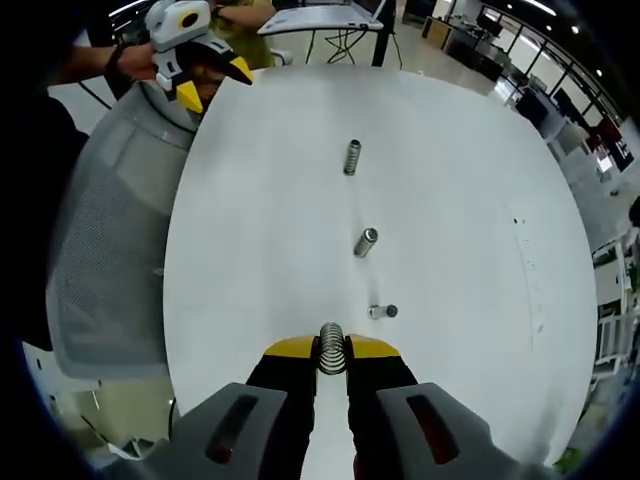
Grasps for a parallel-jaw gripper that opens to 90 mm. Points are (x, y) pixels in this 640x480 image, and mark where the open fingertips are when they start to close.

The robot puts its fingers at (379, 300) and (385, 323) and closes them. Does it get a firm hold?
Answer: Yes

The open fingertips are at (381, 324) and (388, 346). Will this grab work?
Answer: No

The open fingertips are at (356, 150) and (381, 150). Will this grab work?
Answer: No

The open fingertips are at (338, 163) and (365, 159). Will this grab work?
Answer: Yes

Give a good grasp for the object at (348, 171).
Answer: [[337, 156], [365, 163]]

